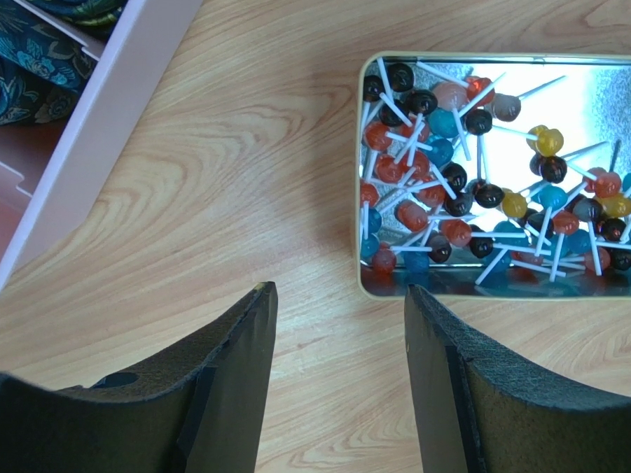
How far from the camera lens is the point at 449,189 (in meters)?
0.238

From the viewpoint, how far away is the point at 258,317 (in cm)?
11.4

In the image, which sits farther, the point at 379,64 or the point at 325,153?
the point at 325,153

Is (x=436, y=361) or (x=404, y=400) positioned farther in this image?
(x=404, y=400)

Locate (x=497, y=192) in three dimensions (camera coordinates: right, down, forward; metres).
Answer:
(0.099, -0.024, 0.241)

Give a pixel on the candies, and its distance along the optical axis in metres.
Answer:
(477, 192), 0.244 metres

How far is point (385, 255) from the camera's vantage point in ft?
0.833

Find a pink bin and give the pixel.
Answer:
[47,192]

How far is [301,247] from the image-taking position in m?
0.267

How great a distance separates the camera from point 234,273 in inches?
10.76

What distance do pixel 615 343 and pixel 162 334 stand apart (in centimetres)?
28.8

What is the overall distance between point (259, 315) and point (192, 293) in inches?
6.82

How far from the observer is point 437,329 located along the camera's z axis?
101 mm

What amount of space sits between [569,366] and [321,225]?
0.187 meters

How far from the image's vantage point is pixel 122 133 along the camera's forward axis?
23.0 cm

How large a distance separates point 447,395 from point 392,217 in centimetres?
17.4

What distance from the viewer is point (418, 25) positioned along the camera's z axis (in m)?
0.230

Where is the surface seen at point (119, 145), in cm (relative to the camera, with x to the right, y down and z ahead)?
(-9.9, -4.6, 23.7)

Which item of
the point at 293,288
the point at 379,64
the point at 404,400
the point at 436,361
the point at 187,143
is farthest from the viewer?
the point at 404,400
